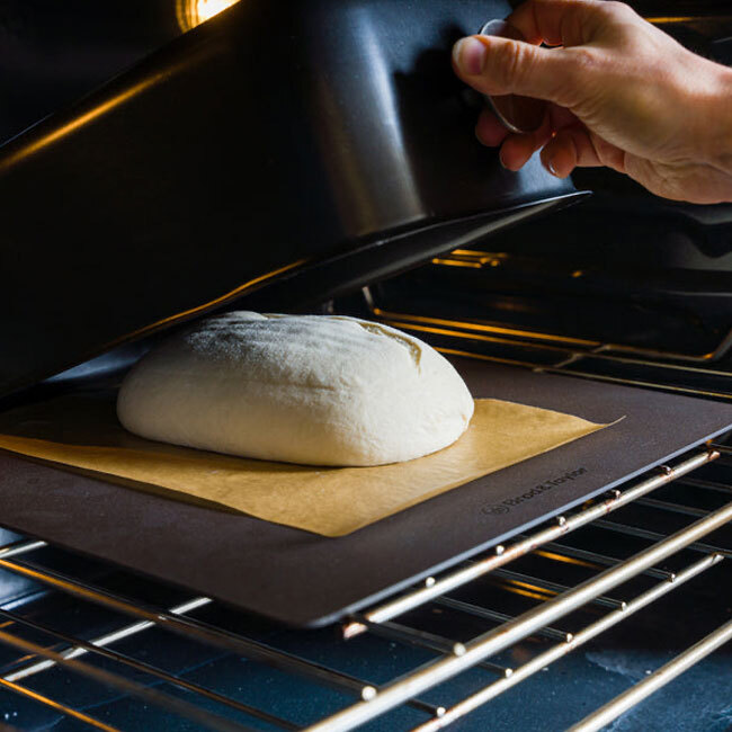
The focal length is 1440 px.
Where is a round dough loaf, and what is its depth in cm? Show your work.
Position in the image: (296, 390)
Edges: (124, 383), (472, 400)
Size in the image = √((472 − 124)² + (400 − 383)²) = 348 px
Physical size ≈ 22.0 cm
Distance = focal length × physical size ÷ size in the image = 1440 × 22.0 ÷ 348 = 91.0 cm
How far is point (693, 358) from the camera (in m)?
1.052
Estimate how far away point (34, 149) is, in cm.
81.6
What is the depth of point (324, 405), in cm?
87.9
